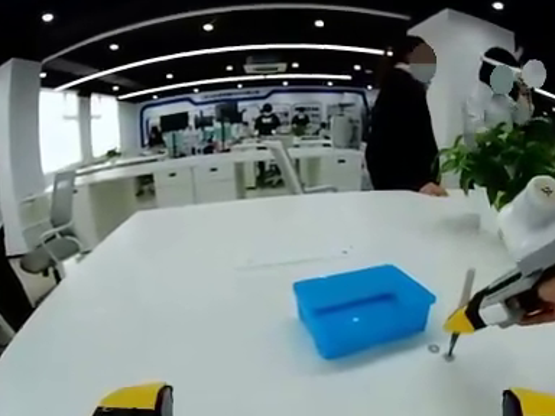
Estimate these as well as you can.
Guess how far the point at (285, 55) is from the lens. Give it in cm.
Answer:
502.2 centimetres
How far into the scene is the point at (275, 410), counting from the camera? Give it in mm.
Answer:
266 millimetres
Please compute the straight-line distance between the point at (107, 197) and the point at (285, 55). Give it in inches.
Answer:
149.9 inches
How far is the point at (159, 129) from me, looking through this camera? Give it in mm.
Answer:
5332 millimetres
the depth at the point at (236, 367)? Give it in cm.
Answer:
33.6 centimetres
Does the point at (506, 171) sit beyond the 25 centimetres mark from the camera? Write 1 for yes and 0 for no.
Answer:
1
